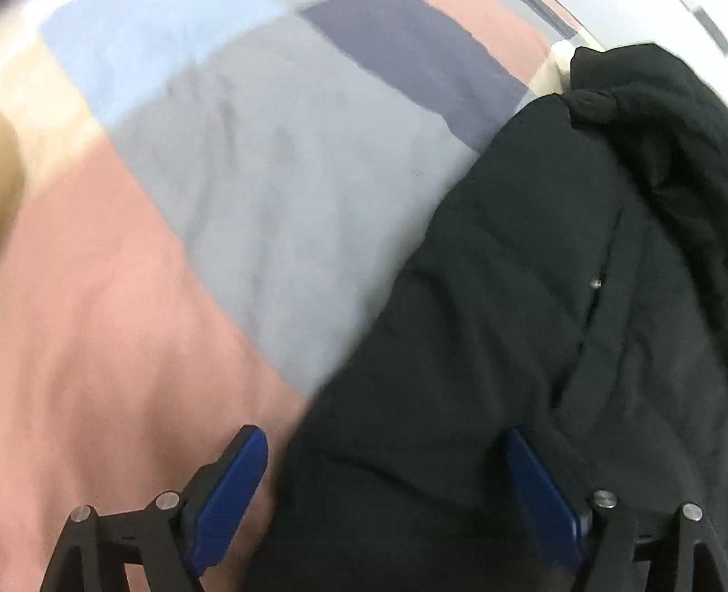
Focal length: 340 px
* **the surface at (124,438)/the surface at (557,295) closer to camera:** the surface at (124,438)
* **the surface at (442,491)/the surface at (555,197) closer to camera:** the surface at (442,491)
* **true distance the surface at (346,370) to the surface at (442,491):** 5.2 centimetres
* **the surface at (298,564) z distance from camera:** 8.7 centimetres
* **the surface at (343,415) depth estimate:** 10.7 centimetres
* **the surface at (346,370) observed depth:** 11.6 centimetres
* **distance between the surface at (298,564) and the surface at (124,438):** 7.8 centimetres
